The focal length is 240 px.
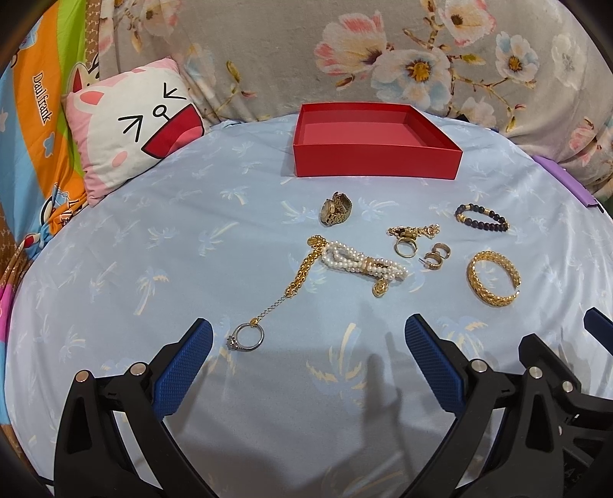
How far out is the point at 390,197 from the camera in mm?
261

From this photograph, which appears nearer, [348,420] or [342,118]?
[348,420]

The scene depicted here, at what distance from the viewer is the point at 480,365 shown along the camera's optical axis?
0.061 metres

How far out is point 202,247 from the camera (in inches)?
8.48

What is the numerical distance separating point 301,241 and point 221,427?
0.163 metres

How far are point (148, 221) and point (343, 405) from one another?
305mm

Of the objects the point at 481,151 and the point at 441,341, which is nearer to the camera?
the point at 441,341

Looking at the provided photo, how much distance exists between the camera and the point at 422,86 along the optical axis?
45.0 centimetres

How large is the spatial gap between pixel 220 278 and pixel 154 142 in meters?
0.441

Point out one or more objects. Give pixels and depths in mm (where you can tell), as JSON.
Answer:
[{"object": "pearl strand", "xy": [362, 262]}, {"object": "cuff bangle", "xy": [492, 278]}, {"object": "chain necklace", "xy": [303, 270]}, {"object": "back drape", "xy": [268, 50], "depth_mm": 421}, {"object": "beaded bracelet", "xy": [482, 217]}, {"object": "ring", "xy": [247, 337]}]

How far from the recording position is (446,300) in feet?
0.497

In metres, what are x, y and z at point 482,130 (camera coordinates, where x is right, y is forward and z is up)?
(0.446, 0.415, 0.301)

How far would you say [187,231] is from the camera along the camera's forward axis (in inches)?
9.31

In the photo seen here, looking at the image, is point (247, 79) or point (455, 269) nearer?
point (455, 269)

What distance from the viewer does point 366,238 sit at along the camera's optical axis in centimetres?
21.0

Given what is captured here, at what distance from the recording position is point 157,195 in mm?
319

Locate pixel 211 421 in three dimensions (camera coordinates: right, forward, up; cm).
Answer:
(-5.6, 10.2, -10.1)

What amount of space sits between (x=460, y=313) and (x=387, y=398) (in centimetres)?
8.3
